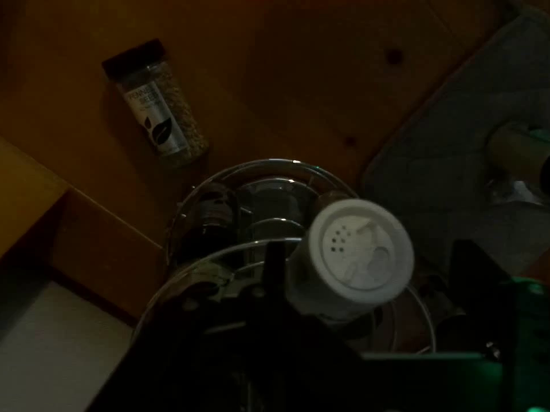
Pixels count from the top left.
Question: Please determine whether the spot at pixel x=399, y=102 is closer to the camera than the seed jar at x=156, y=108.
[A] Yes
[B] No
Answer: B

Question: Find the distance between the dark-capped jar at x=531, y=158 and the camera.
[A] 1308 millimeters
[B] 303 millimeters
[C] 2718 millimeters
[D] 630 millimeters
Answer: B

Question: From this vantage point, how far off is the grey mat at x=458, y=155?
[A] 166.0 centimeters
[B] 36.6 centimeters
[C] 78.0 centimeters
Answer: B

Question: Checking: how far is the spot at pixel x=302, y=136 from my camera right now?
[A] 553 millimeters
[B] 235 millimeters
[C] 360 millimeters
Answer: C

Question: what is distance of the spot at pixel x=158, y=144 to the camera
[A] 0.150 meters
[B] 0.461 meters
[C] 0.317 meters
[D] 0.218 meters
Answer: C

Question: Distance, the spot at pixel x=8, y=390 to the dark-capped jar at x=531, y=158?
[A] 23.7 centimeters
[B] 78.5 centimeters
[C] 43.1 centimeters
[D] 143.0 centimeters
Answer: C

